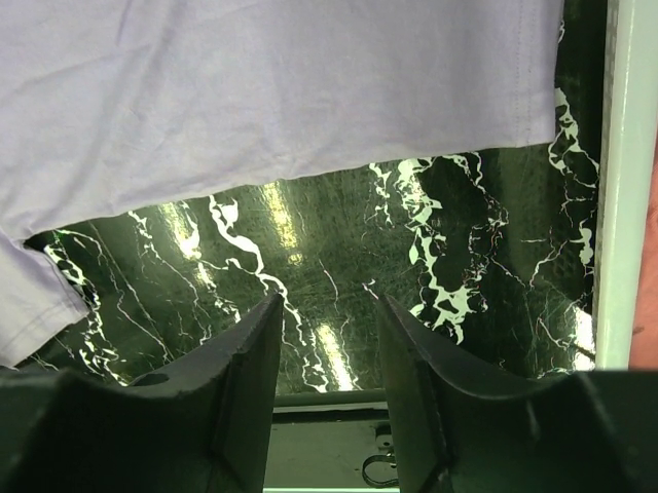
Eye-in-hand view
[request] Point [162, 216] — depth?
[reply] Approximately 308 millimetres
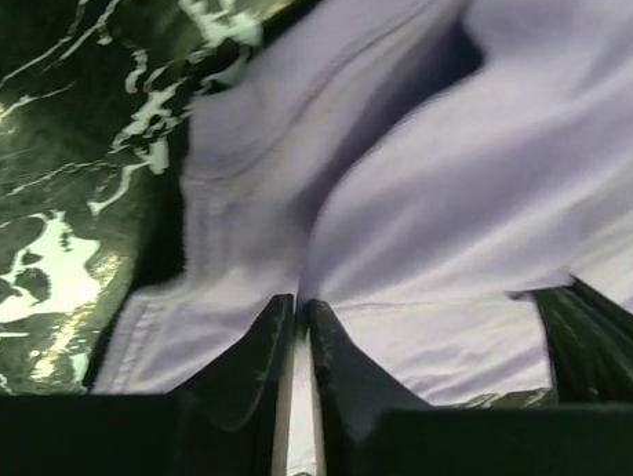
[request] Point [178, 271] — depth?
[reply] Approximately 163 millimetres
